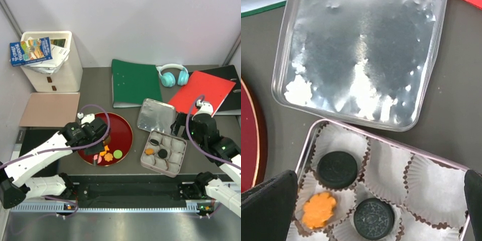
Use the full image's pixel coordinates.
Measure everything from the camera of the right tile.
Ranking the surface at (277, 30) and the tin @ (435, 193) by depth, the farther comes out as the surface at (277, 30).
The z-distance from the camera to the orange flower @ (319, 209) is 32.0 centimeters.
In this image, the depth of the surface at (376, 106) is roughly 32.7 centimeters.
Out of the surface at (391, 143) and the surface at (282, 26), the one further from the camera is the surface at (282, 26).
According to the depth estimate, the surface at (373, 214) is 29.9 centimeters from the camera.
